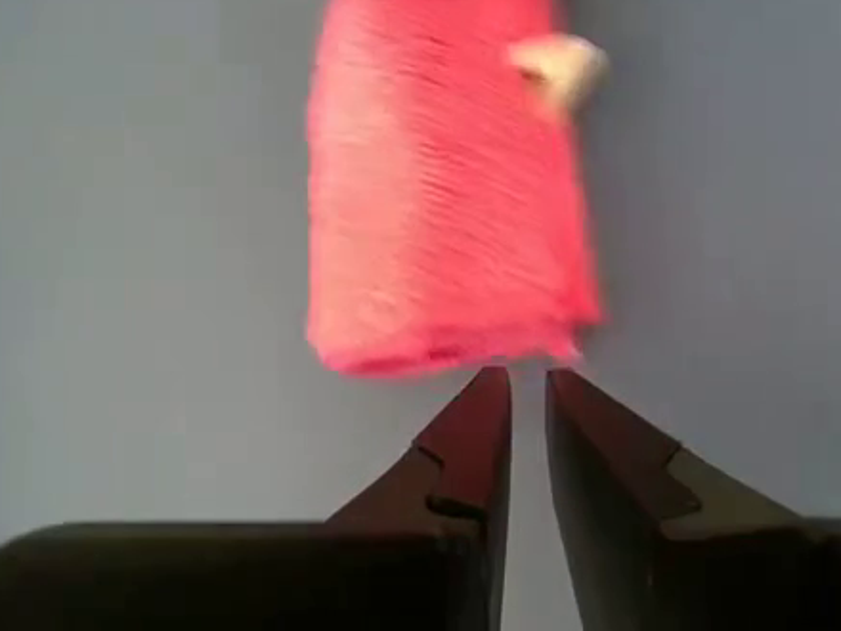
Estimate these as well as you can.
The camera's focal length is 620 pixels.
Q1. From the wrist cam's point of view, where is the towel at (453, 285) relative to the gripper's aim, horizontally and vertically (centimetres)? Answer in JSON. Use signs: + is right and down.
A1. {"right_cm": -1.2, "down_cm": -0.8}

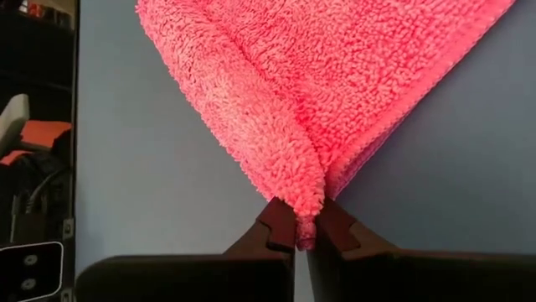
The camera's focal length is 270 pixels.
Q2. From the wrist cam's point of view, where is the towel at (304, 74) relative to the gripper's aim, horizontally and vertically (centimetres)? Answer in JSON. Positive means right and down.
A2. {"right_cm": 0.6, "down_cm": -4.6}

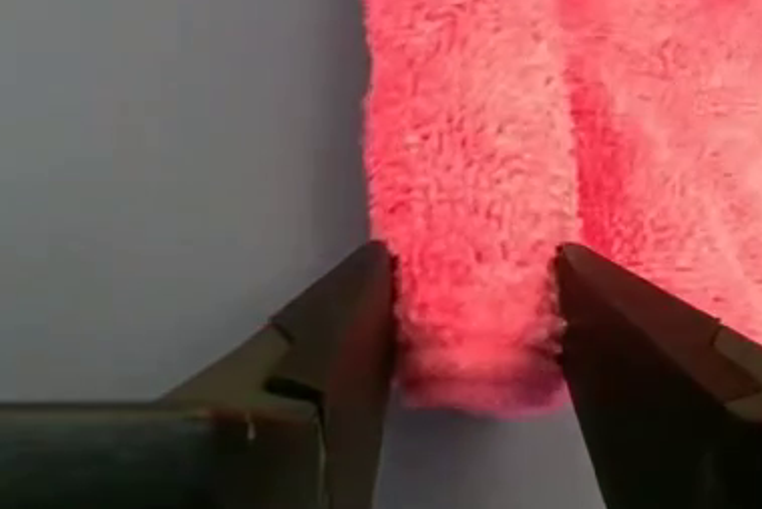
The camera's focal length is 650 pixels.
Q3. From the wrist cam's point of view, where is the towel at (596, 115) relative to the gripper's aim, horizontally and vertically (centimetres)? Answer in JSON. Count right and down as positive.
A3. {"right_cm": 3.6, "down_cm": -1.0}

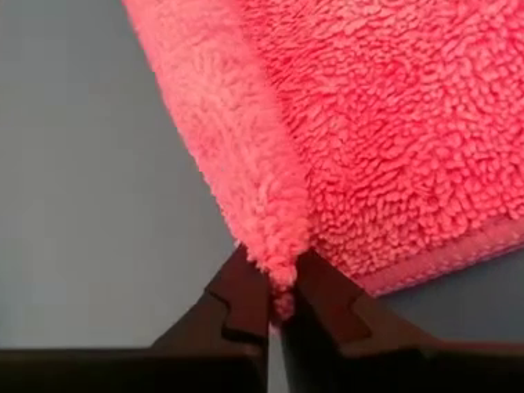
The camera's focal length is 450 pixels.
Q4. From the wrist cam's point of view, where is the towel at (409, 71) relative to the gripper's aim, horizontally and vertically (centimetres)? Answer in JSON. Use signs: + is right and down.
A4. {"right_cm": 3.2, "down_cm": -4.3}

